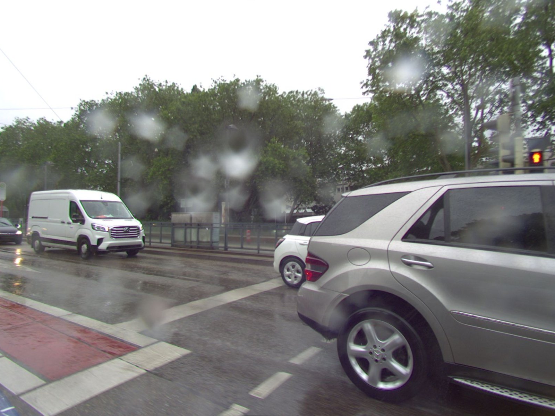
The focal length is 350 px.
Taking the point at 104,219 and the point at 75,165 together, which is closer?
the point at 104,219

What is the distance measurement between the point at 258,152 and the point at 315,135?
52.0 feet

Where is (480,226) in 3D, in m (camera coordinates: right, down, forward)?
(1.41, 0.13, 2.52)

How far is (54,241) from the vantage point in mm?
12189

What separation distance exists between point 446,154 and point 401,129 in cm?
466

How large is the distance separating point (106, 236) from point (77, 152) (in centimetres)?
4563

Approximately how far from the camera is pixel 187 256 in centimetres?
1182

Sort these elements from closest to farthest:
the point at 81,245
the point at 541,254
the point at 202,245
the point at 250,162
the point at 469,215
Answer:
1. the point at 541,254
2. the point at 469,215
3. the point at 81,245
4. the point at 202,245
5. the point at 250,162

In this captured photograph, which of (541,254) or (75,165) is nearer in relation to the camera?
(541,254)

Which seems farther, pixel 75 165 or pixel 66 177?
pixel 66 177

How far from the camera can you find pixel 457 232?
2.62m

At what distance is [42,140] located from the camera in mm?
56702

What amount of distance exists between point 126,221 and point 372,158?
45.3 metres

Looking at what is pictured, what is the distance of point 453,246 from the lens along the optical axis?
2.53 meters

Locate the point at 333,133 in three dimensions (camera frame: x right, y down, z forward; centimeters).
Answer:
(937, -1215, 5915)

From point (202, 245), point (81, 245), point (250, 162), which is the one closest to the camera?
point (81, 245)

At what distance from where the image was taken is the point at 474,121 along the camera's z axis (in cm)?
3689

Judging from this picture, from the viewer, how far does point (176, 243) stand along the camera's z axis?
45.0 ft

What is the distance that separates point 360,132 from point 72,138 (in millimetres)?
42794

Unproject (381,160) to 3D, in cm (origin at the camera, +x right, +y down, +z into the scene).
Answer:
(1477, -660, 5062)

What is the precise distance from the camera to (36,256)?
11.3 meters

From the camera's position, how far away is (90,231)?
1111cm

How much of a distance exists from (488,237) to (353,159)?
52.5m
